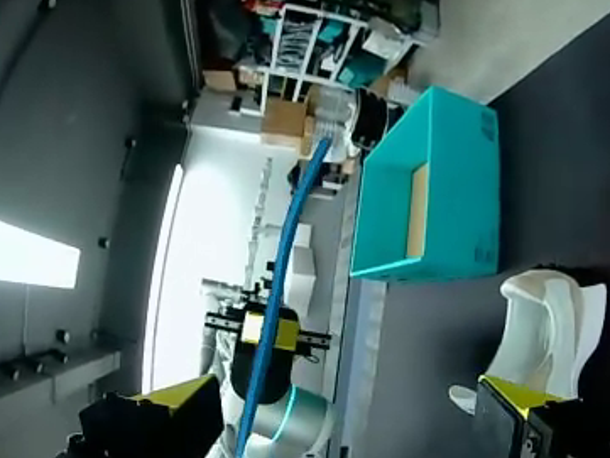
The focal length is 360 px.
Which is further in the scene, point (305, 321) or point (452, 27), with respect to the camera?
point (452, 27)

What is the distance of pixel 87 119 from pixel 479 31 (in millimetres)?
3921

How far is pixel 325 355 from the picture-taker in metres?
1.54

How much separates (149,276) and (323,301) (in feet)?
12.04

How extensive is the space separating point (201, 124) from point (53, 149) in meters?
2.55

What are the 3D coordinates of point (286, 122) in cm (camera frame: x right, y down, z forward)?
(-16.4, -86.9, 282.0)

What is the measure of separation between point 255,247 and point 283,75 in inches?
82.77

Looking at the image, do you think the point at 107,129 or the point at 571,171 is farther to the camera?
the point at 107,129

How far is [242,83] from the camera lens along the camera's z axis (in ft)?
15.74

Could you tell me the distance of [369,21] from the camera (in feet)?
9.42

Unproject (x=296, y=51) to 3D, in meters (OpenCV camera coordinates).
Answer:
(-0.138, -1.934, 3.543)

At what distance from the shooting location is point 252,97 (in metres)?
5.11

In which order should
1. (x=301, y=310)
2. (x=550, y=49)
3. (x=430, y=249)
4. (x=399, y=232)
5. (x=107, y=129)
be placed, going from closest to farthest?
(x=430, y=249) → (x=399, y=232) → (x=550, y=49) → (x=301, y=310) → (x=107, y=129)

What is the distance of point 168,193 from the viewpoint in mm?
4875

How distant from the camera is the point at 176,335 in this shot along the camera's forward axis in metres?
4.56

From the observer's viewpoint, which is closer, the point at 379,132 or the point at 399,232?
the point at 399,232

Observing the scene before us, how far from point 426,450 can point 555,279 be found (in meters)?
0.47

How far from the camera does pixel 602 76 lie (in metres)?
0.30

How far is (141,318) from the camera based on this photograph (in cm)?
452.3

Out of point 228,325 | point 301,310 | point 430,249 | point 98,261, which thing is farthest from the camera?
point 98,261

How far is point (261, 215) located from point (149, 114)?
2634 mm

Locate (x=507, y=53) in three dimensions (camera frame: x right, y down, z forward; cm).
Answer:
(115.9, -107.9, 167.6)

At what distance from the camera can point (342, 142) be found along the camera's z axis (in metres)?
2.86
